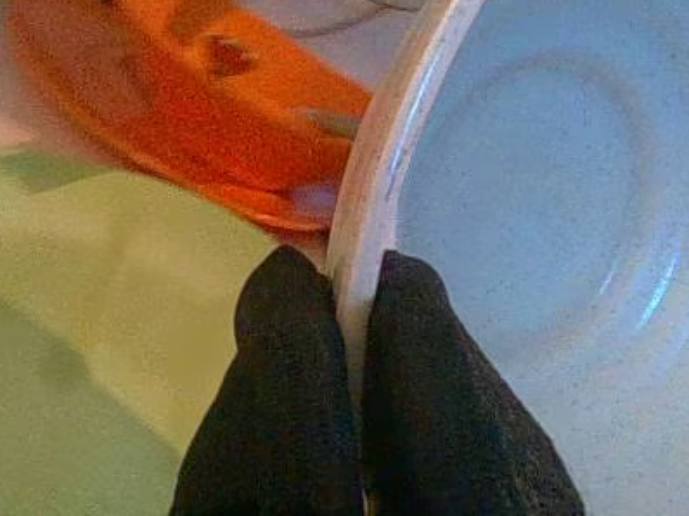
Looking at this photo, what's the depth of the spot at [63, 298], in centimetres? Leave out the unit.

21.1

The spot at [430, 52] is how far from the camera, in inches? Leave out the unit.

2.9

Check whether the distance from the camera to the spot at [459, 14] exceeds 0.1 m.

No

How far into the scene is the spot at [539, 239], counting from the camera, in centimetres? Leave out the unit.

15.8

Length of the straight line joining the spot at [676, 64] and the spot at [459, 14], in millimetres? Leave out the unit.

96

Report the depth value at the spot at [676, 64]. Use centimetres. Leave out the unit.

14.9

